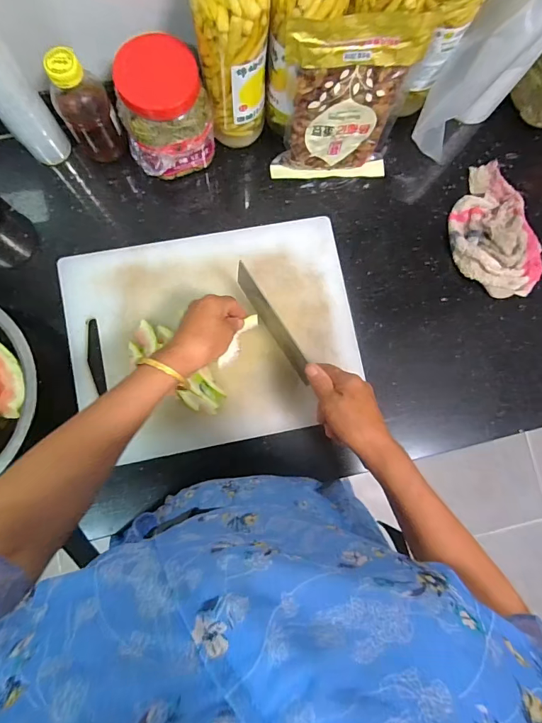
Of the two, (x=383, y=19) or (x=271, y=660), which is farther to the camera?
(x=383, y=19)

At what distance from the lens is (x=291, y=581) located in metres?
0.182

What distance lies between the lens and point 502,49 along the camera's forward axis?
1.613 ft

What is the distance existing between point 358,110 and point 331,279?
21.6 centimetres

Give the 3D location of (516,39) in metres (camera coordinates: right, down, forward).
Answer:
(0.298, -0.390, 0.480)

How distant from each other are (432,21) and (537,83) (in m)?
0.263

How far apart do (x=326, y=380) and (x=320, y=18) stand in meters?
0.381

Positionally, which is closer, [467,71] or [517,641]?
[517,641]

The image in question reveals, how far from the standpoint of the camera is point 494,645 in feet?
0.559

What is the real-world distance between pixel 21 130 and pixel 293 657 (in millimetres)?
650

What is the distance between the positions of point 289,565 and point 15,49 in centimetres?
63.3

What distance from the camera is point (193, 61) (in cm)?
46.9

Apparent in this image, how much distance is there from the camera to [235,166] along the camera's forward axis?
64.5 centimetres

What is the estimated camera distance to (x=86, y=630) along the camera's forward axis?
15.5 centimetres

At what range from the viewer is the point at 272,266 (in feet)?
1.837

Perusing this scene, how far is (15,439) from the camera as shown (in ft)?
1.542

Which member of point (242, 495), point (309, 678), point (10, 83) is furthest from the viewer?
point (10, 83)

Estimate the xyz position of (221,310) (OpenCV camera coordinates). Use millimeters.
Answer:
(-56, -58, 453)

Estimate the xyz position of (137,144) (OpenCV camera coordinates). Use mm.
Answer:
(-175, -284, 522)

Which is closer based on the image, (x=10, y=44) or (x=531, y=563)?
(x=10, y=44)

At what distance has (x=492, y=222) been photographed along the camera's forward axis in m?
0.580

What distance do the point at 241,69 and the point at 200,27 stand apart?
58 mm

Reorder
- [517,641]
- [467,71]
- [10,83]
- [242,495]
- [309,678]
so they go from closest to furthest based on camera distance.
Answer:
[309,678]
[517,641]
[242,495]
[10,83]
[467,71]
